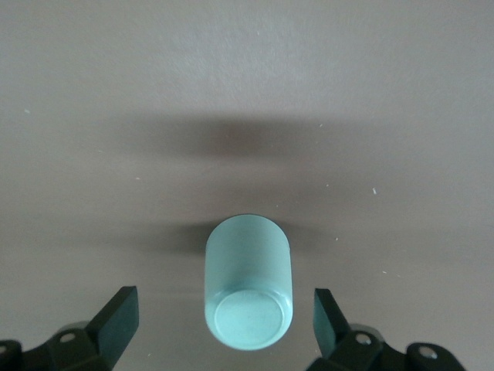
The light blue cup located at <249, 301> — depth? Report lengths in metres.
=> 0.174
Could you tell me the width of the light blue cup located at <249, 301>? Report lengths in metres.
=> 0.058
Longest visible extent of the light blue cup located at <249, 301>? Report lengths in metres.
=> 0.100
